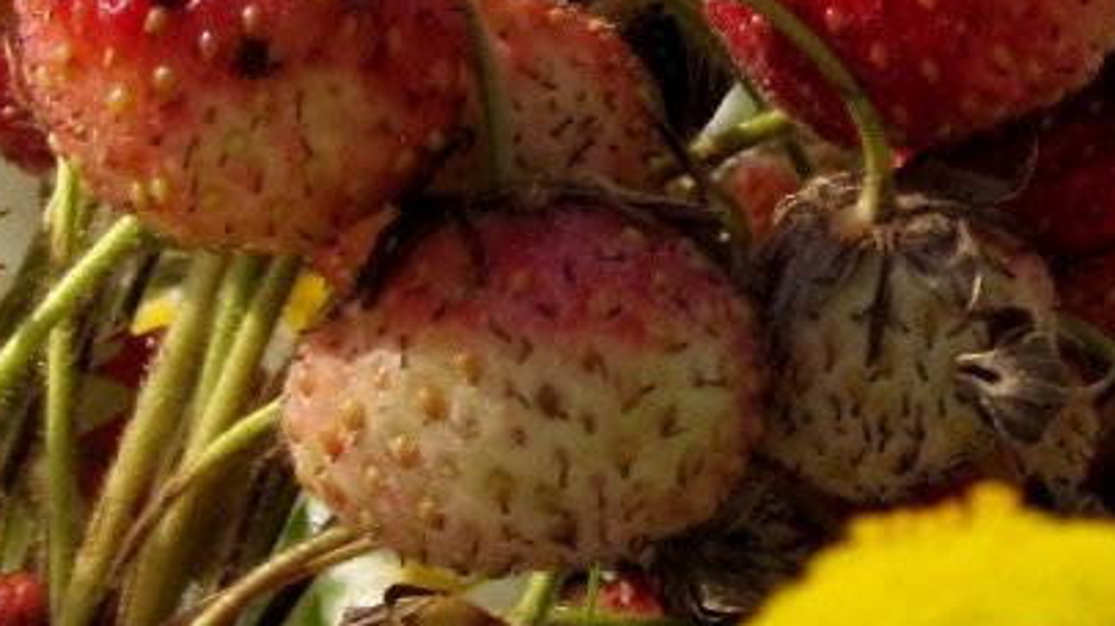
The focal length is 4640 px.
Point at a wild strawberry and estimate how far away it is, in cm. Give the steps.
Location: (528, 388)
Opposite edges: (281, 429), (759, 352)
Size in the image = √((759 - 281)² + (429 - 352)²) = 484 px
Actual size ≈ 1.5 cm
Depth = focal length · actual size / size in the image = 4640 · 1.5 / 484 = 14.4 cm
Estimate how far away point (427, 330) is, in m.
0.15
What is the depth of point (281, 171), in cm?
15.0
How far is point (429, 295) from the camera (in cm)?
14.9
